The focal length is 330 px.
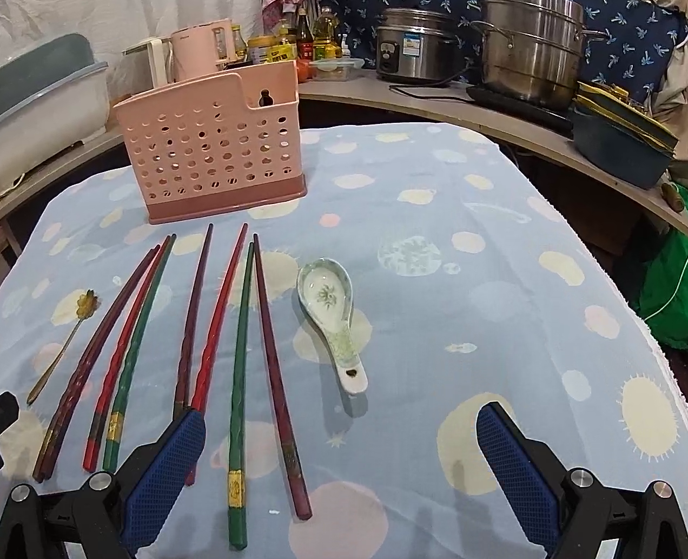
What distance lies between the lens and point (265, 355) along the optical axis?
0.202 m

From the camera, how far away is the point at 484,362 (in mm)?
185

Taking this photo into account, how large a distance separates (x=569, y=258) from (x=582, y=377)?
0.135 meters

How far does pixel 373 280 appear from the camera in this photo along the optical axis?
24.7 centimetres

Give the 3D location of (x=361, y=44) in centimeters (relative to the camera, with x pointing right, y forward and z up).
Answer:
(7.4, 121.0, 103.8)

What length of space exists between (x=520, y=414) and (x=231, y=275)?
229mm

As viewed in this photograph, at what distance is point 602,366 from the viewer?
0.173 meters

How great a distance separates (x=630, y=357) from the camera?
175 millimetres

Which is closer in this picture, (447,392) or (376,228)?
(447,392)

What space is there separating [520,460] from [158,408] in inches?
7.63

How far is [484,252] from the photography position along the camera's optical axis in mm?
264

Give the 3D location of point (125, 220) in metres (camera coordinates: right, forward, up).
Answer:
(-0.267, 0.347, 0.080)

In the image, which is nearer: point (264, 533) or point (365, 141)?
point (264, 533)

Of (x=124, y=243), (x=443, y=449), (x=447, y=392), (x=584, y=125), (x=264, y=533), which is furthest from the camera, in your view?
(x=584, y=125)

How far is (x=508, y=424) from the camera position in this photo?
0.286 feet

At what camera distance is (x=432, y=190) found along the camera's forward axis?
0.343m

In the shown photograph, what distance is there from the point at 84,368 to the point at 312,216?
242 millimetres

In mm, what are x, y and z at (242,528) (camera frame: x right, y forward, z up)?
(-48, 119, -114)

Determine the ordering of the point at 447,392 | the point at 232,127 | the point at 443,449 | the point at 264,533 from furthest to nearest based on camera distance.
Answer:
the point at 232,127 → the point at 447,392 → the point at 443,449 → the point at 264,533

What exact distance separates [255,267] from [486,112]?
679 millimetres

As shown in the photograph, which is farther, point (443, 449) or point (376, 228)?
point (376, 228)

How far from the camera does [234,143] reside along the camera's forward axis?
0.297 metres

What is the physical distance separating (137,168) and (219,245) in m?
0.137
